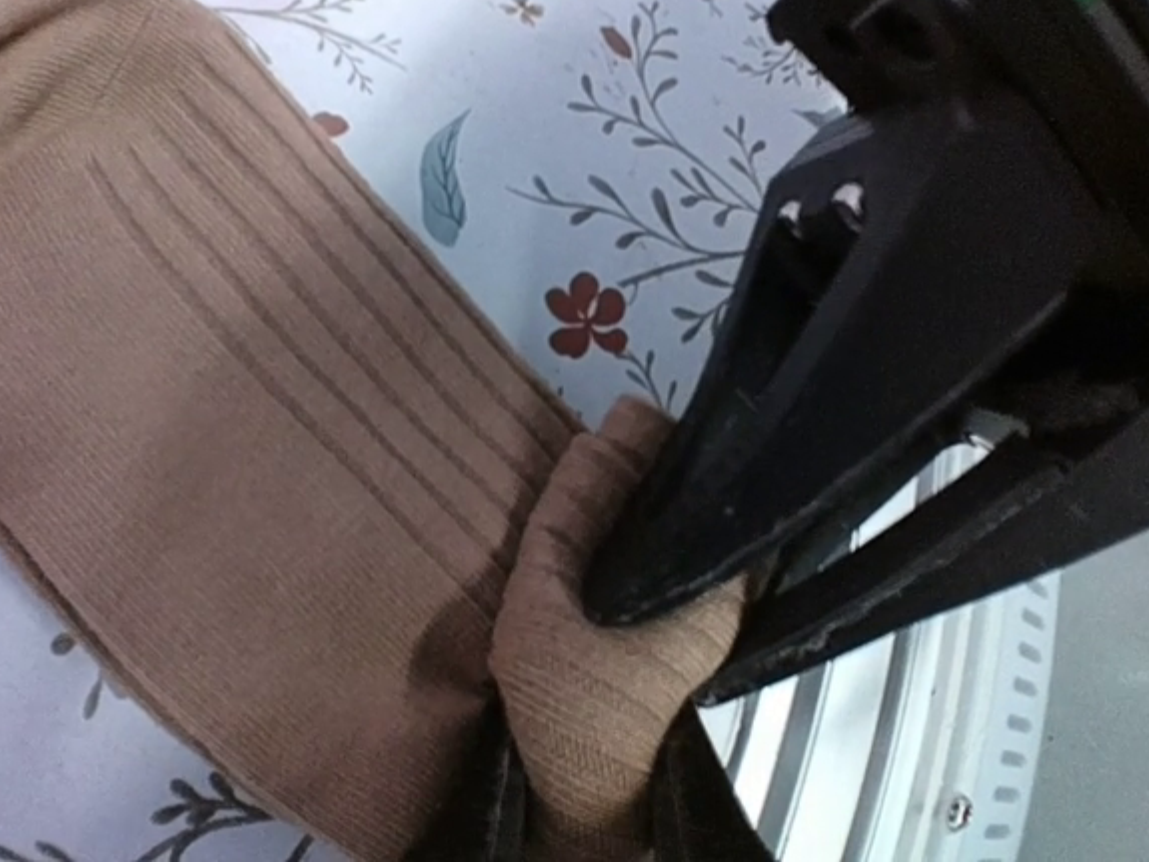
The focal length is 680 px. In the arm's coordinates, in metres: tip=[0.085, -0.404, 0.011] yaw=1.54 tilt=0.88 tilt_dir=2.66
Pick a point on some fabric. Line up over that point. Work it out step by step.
Fabric: pixel (254, 443)
Spot straight below the gripper: (589, 717)
Offset right in the picture: about -0.050 m
Offset up in the picture: about 0.037 m
Picture right, in the arm's axes = (cos(yaw), sin(yaw)) = (cos(1.54), sin(1.54)) = (0.031, 1.000)
Picture up, in the arm's axes = (-sin(yaw), cos(yaw)) = (-1.000, 0.031)
Move = offset right * picture right + offset up * picture up = -0.050 * (0.031, 1.000) + 0.037 * (-1.000, 0.031) = (-0.039, -0.049) m
New position = tip + move = (0.085, -0.404) + (-0.039, -0.049) = (0.046, -0.453) m
Length of the move = sqrt((-0.039)^2 + (-0.049)^2) = 0.063 m
Lined up before the move (within 0.02 m)? 0.063 >= 0.02, so no
